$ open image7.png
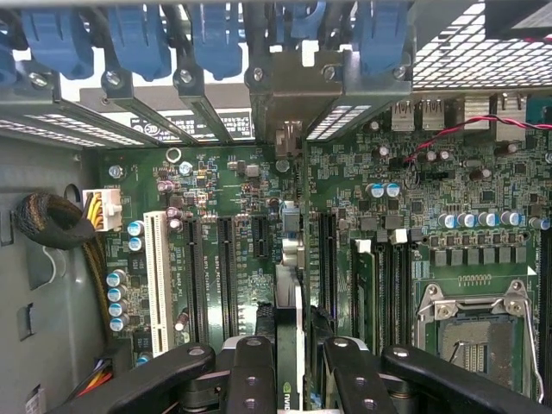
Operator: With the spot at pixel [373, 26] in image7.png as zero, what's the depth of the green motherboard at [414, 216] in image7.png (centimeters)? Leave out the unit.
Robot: 12.8
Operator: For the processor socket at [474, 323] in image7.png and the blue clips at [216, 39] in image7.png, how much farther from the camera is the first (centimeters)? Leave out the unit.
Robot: 13.4
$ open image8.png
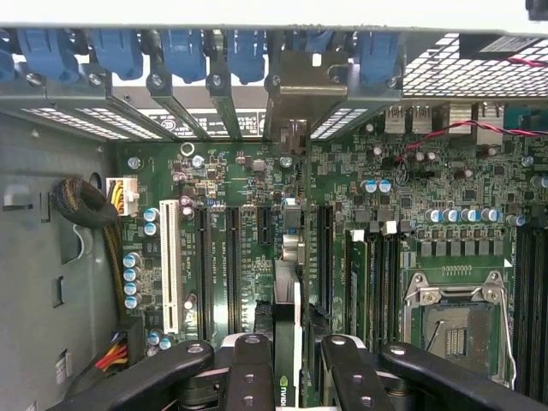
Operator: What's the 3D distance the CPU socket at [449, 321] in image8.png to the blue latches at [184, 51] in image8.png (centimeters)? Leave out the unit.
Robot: 24.0
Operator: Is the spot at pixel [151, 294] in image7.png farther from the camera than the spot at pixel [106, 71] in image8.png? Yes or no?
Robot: Yes.
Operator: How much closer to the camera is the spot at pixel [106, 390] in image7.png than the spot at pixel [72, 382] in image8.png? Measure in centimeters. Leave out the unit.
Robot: 9.5
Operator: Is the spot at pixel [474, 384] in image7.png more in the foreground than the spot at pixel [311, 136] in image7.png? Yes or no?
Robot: Yes.
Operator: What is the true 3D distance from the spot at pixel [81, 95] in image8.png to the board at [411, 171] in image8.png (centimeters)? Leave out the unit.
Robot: 19.0
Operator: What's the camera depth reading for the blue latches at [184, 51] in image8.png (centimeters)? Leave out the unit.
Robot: 10.0
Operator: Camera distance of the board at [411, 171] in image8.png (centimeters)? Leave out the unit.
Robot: 22.1
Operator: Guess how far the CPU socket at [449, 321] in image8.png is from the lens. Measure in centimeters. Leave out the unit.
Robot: 23.7
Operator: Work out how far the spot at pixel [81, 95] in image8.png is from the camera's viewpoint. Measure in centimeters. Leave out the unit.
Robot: 11.4
